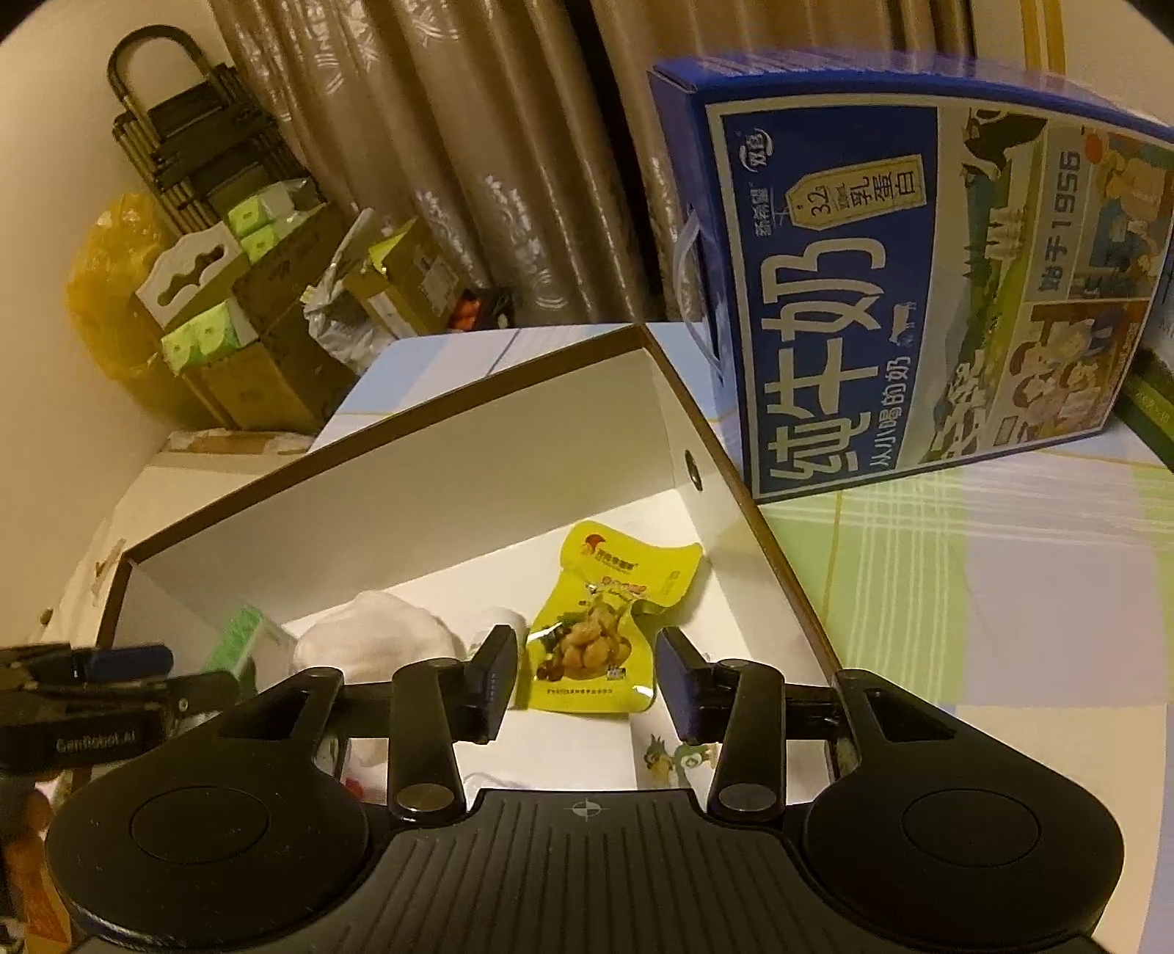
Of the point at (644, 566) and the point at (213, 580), the point at (213, 580) is higher.
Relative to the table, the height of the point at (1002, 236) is 15.7cm.
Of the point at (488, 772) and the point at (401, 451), the point at (488, 772) is lower.
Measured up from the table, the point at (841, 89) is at 22.1cm.
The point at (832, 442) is 4.3cm above the table.
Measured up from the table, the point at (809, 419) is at 6.3cm.
